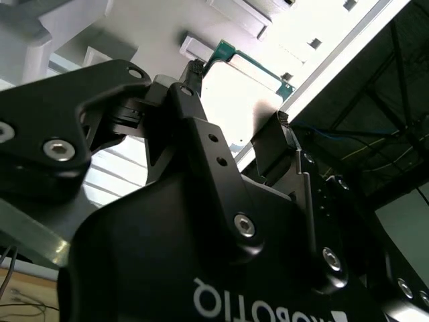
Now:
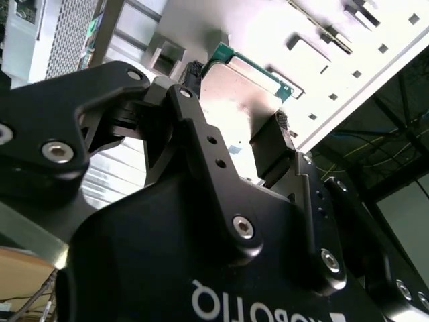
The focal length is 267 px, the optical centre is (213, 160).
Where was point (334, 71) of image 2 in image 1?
[284, 39]
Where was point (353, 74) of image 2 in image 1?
[312, 45]
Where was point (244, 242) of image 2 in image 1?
on the gripper
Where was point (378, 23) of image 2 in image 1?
out of view
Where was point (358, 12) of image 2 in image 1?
out of view
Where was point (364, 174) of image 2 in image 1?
[363, 179]
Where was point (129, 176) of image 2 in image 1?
hidden
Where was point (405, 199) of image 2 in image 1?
[406, 208]
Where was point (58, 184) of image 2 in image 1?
on the gripper
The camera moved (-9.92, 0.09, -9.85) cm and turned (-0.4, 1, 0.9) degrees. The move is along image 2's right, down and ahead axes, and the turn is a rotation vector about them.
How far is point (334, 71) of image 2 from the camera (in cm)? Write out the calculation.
Same point in image 1: (284, 39)
Lens distortion: small
Corrected for the turn = (284, 39) rotated by (0.4, -1, -0.9) degrees = (277, 36)
Disparity in x = 277 - 334 = -57 px
Pixels from centre = 277 - 213 = 64 px
Depth = (focal length * move right - pixels from centre * move ahead) / disparity = (267 * (-9.92) - 64 * (-9.85)) / (-57) = (-2648.64 - (-630.4)) / (-57) = -2018.24 / (-57) = 35.4 cm
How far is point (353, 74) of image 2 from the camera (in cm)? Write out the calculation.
Same point in image 1: (312, 45)
Lens distortion: small
Corrected for the turn = (312, 45) rotated by (0.4, -1, -0.9) degrees = (305, 42)
Disparity in x = 305 - 353 = -48 px
Pixels from centre = 305 - 213 = 92 px
Depth = (focal length * move right - pixels from centre * move ahead) / disparity = (267 * (-9.92) - 92 * (-9.85)) / (-48) = (-2648.64 - (-906.2)) / (-48) = -1742.44 / (-48) = 36.3 cm
